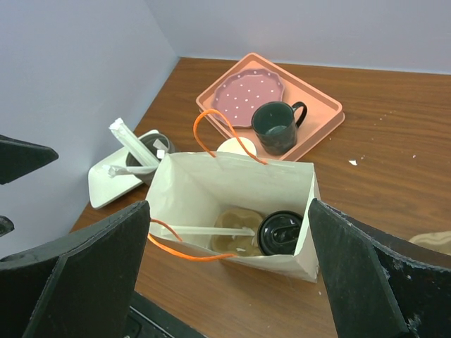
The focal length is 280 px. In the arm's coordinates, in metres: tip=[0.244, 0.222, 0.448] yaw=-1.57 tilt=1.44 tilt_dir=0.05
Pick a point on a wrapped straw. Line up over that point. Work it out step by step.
Wrapped straw: at (212, 229)
Where the gripper would land: (313, 303)
Error right in the image ≈ -0.150 m
Error up in the image ≈ 0.114 m
Image right, in the arm's axes = (cos(yaw), sin(yaw)) = (cos(-1.57), sin(-1.57)) = (0.001, -1.000)
Image up, in the arm's axes = (-sin(yaw), cos(yaw)) = (1.000, 0.001)
Move = error right × image right + error up × image up = -0.150 × (0.001, -1.000) + 0.114 × (1.000, 0.001) = (0.114, 0.150) m
Goal = tip + move = (0.244, 0.222) + (0.114, 0.150) = (0.358, 0.372) m
Length of the move = √(0.114² + 0.150²) = 0.188 m
Lined up before moving (within 0.02 m)? 0.188 ≥ 0.02, so no
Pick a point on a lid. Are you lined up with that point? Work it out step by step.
Lid: at (281, 233)
Where the gripper would land: (313, 303)
Error right in the image ≈ -0.024 m
Error up in the image ≈ 0.089 m
Image right, in the arm's axes = (cos(yaw), sin(yaw)) = (cos(-1.57), sin(-1.57)) = (0.001, -1.000)
Image up, in the arm's axes = (-sin(yaw), cos(yaw)) = (1.000, 0.001)
Move = error right × image right + error up × image up = -0.024 × (0.001, -1.000) + 0.089 × (1.000, 0.001) = (0.089, 0.024) m
Goal = tip + move = (0.244, 0.222) + (0.089, 0.024) = (0.333, 0.246) m
Length of the move = √(0.089² + 0.024²) = 0.092 m
Lined up (within 0.02 m)? 0.092 ≥ 0.02, so no
